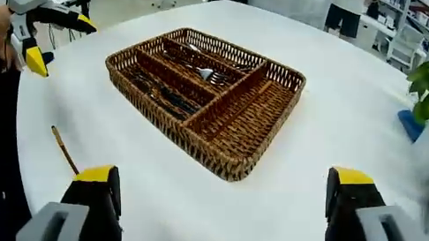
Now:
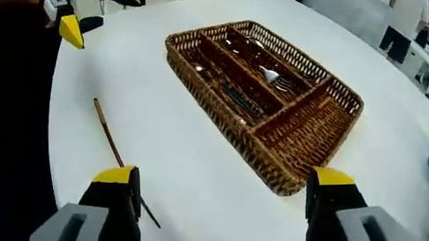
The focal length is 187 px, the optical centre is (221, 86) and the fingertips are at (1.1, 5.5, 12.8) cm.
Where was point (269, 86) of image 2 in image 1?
[204, 82]
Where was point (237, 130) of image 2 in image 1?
[173, 126]
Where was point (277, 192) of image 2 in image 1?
[225, 178]
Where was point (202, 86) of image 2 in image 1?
[138, 94]
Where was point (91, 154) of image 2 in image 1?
[55, 172]
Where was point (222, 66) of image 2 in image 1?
[159, 75]
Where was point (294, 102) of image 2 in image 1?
[226, 91]
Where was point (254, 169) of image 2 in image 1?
[198, 160]
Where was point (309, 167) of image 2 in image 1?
[255, 149]
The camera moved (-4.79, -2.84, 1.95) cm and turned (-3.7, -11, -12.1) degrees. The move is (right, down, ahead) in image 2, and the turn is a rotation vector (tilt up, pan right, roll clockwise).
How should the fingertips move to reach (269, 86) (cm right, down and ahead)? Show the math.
Match in image 1: (204, 82)
Lens distortion: small
Without the rotation = (204, 82) rotated by (3.7, 11, 12.1) degrees = (242, 70)
Parallax in x = 242 − 269 = -27 px
Pixels from centre = 242 − 221 = 21 px
Depth = (focal length × move right − pixels from centre × move ahead) ÷ parallax = (187 × (-4.79) − 21 × 1.95) ÷ (-27) = (-895.73 − 40.95) ÷ (-27) = -936.68 ÷ (-27) = 34.7 cm
Right of the camera ≈ 9.2 cm
Down from the camera ≈ -0.1 cm
Offset = (right, down, depth) − fingertips = (9.2, -0.1, 34.7) − (1.1, 5.5, 12.8) = (8.1, -5.6, 21.9) cm
If I closed now, would that point be between the fingertips? no
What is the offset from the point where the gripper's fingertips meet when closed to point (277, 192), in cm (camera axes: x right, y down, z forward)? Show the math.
Match in image 1: (225, 178)
Lens distortion: too large to triangulate
Depth by eye ≈ 20.7 cm
Right of the camera ≈ 7.3 cm
Down from the camera ≈ 13.7 cm
Offset = (right, down, depth) − fingertips = (7.3, 13.7, 20.7) − (1.1, 5.5, 12.8) = (6.2, 8.2, 7.9) cm
If I closed now, would that point be between the fingertips? no
